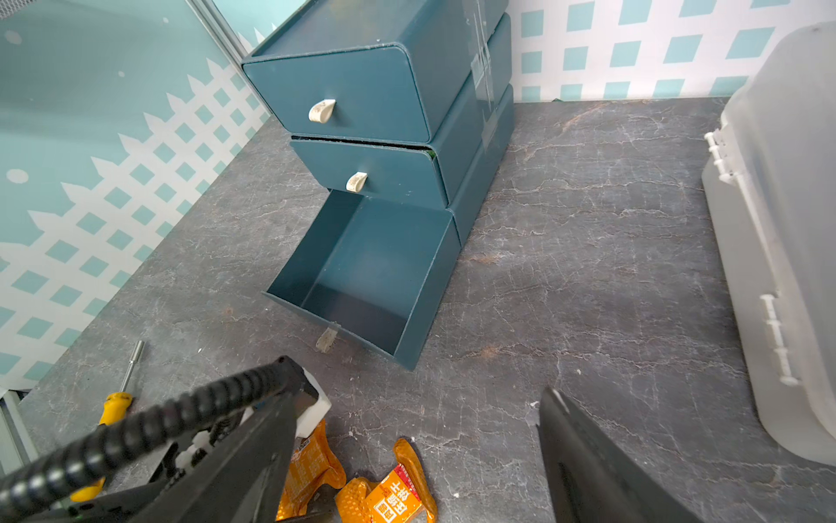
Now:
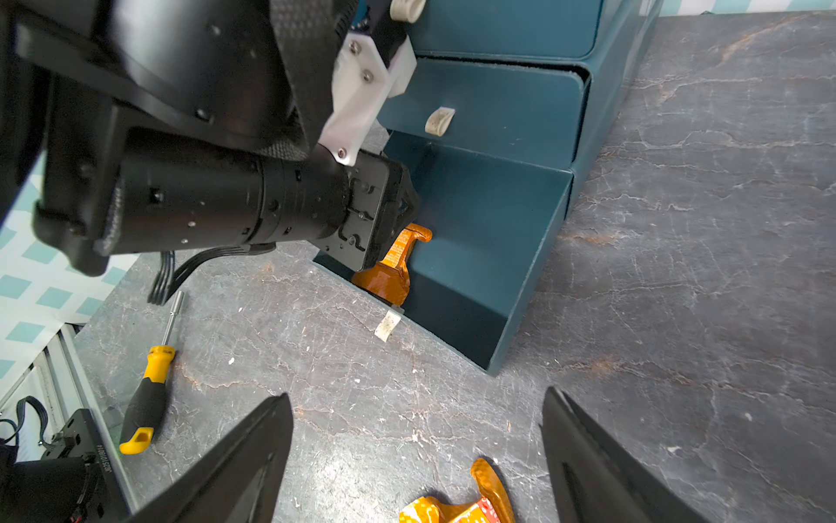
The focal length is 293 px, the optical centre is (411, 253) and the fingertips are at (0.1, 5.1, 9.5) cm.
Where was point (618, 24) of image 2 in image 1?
[453, 118]
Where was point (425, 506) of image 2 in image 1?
[357, 484]
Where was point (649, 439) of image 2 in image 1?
[518, 400]
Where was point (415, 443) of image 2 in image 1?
[351, 438]
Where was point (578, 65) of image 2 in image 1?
[426, 146]
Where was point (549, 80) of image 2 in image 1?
[413, 155]
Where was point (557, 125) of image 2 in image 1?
[426, 182]
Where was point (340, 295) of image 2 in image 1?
[291, 325]
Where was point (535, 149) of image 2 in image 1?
[422, 198]
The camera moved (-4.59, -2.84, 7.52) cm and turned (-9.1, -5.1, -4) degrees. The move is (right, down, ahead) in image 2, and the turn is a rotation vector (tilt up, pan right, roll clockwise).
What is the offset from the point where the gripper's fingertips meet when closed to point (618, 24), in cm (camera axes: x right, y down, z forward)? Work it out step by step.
Match in image 1: (453, 118)
Lens distortion: small
Corrected for the turn = (453, 118) rotated by (9.1, 5.1, 4) degrees = (498, 58)
Parallax in x = 498 − 618 = -120 px
Pixels from centre = 498 − 411 = 87 px
Depth = (focal length × move right − pixels from centre × move ahead) ÷ parallax = (293 × (-4.59) − 87 × 7.52) ÷ (-120) = (-1344.87 − 654.24) ÷ (-120) = -1999.11 ÷ (-120) = 16.7 cm
Right of the camera ≈ 11.9 cm
Down from the camera ≈ -12.2 cm
Offset = (right, down, depth) − fingertips = (11.9, -12.2, 16.7) − (0.1, 5.1, 9.5) = (11.8, -17.3, 7.2) cm
Between the fingers? no
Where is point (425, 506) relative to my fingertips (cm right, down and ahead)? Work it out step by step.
Match in image 1: (357, 484)
Lens distortion: small
Corrected for the turn = (357, 484) rotated by (9.1, 5.1, 4) degrees = (375, 411)
Parallax in y = 411 − 506 = -95 px
Pixels from centre = 411 − 253 = 158 px
Depth = (focal length × move down − pixels from centre × move ahead) ÷ parallax = (293 × (-2.84) − 158 × 7.52) ÷ (-95) = (-832.12 − 1188.16) ÷ (-95) = -2020.28 ÷ (-95) = 21.3 cm
Right of the camera ≈ 1.0 cm
Down from the camera ≈ 17.2 cm
Offset = (right, down, depth) − fingertips = (1.0, 17.2, 21.3) − (0.1, 5.1, 9.5) = (0.9, 12.1, 11.8) cm
Between the fingers? no
